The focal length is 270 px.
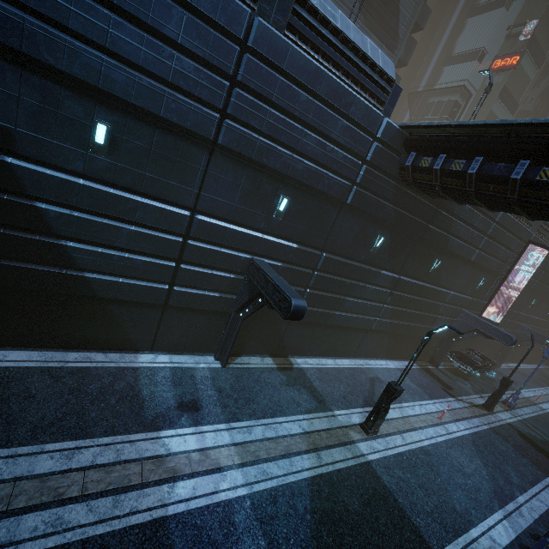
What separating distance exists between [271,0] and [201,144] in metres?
4.62

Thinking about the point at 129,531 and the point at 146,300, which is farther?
the point at 146,300

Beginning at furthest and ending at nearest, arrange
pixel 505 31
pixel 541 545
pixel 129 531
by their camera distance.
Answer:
pixel 505 31 > pixel 541 545 > pixel 129 531

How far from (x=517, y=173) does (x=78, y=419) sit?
14601mm

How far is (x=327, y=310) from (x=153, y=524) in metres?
10.5

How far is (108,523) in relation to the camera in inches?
231

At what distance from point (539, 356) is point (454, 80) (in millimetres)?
38551

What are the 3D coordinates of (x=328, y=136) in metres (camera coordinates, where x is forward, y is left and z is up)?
(10.29, -2.01, 5.16)

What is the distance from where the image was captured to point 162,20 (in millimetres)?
7004

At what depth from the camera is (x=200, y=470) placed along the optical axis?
7.58m

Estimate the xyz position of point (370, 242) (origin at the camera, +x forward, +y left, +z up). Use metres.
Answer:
(13.80, -4.81, 1.62)

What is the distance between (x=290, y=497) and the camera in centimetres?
785

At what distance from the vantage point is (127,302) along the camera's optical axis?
32.4 feet

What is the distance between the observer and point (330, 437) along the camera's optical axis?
34.6ft

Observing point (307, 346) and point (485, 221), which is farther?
point (485, 221)

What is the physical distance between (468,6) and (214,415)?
58.2 meters

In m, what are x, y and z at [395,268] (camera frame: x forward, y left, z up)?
(15.56, -6.88, 0.32)

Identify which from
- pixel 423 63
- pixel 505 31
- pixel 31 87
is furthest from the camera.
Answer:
pixel 423 63

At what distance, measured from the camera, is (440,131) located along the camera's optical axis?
1079 centimetres

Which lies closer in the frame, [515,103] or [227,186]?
[227,186]

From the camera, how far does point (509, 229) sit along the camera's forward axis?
18.6 m

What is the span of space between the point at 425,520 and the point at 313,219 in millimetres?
11145

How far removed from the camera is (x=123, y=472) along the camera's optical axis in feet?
22.5
